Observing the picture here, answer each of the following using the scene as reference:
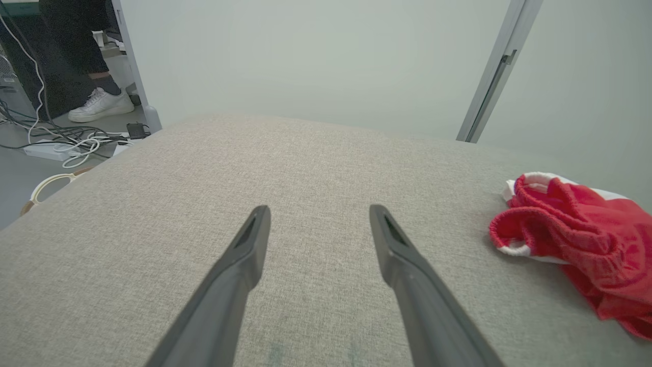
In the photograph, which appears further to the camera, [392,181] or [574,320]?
[392,181]

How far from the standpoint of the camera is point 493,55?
0.580 metres

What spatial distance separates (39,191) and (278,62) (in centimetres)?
64.0

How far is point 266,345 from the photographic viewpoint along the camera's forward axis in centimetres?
15.4

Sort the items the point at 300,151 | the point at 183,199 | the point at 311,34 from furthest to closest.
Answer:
the point at 311,34 > the point at 300,151 > the point at 183,199

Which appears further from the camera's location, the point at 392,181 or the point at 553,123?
the point at 553,123

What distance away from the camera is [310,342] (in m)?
0.157

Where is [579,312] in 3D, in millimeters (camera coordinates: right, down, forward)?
(191, 102, 175)

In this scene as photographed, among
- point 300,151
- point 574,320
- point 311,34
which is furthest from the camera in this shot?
point 311,34

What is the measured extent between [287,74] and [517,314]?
659 mm

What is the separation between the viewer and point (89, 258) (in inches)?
7.72

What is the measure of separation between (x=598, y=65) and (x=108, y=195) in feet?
3.159

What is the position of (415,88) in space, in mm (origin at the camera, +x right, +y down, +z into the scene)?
(236, -222, 643)

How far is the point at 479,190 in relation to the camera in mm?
289

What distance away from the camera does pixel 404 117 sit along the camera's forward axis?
69.0 cm

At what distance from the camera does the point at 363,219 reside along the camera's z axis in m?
0.240

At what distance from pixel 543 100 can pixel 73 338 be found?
2.970 feet

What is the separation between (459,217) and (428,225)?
0.036m

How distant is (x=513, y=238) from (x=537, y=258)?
0.078 feet

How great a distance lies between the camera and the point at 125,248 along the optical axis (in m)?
0.204

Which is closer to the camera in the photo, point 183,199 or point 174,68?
point 183,199

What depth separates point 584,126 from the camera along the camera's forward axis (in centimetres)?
63.0

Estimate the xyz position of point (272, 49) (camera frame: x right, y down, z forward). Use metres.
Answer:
(-0.128, -0.319, 0.638)
